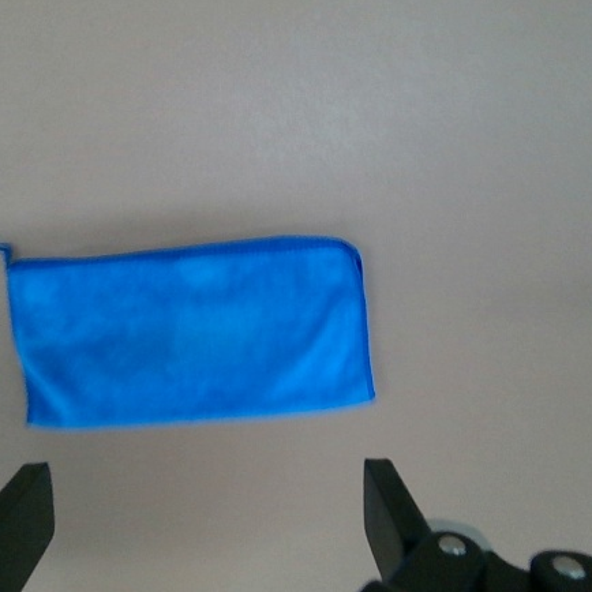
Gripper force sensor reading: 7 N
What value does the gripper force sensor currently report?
7 N

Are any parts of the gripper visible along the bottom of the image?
Yes, parts of the gripper are visible there.

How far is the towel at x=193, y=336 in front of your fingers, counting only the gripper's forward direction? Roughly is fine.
28 centimetres

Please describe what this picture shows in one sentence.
A folded blue cloth lies on a plain, light greyish surface, with the black fingers of a gripper visible at the bottom edge.

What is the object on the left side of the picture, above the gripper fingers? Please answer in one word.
Towel

